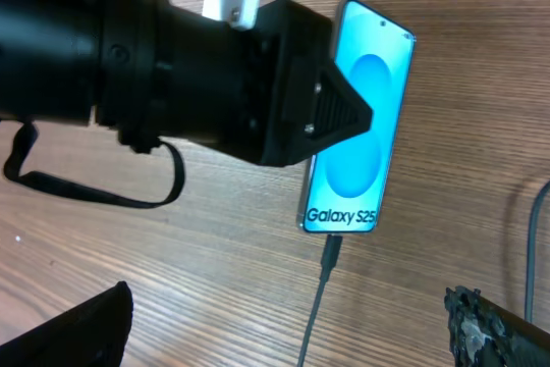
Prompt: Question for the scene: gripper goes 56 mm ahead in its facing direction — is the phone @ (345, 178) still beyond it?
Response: yes

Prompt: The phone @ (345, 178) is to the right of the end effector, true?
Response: yes

